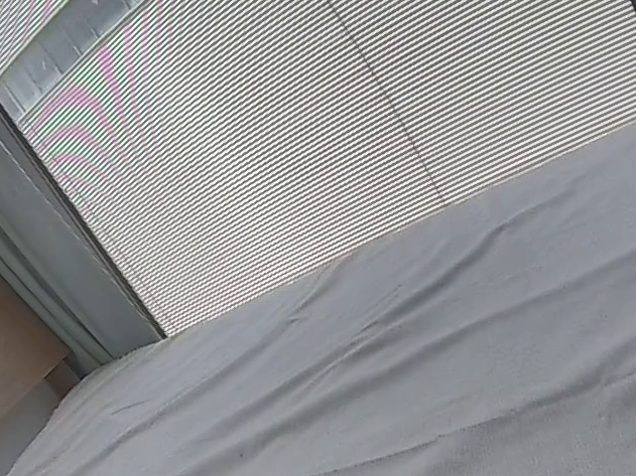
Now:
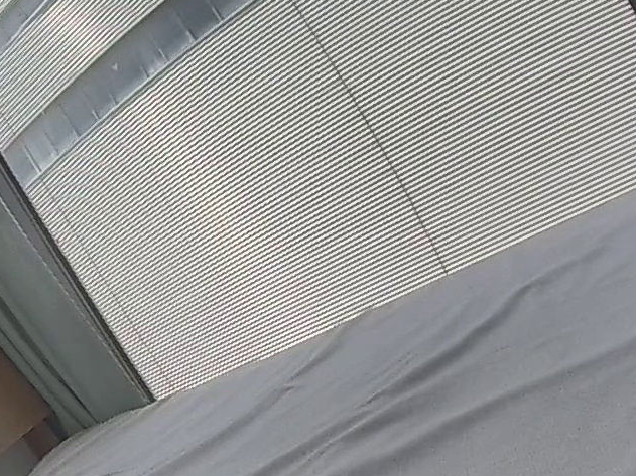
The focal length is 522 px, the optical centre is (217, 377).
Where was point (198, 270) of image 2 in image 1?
[202, 213]
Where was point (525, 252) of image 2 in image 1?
[503, 192]
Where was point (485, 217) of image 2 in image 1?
[469, 158]
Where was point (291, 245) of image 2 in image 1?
[289, 186]
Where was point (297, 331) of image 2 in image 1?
[298, 266]
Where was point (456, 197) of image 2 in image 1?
[442, 139]
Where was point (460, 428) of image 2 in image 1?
[438, 350]
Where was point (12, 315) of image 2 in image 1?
[29, 264]
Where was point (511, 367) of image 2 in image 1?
[482, 299]
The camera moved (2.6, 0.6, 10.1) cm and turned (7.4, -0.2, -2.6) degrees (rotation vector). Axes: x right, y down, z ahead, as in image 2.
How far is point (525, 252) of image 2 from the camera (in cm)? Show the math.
Same point in image 1: (503, 192)
Lens distortion: too large to triangulate
Depth ≈ 71.3 cm
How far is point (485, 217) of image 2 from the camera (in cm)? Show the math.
Same point in image 1: (469, 158)
Lens distortion: too large to triangulate
Depth ≈ 91.6 cm
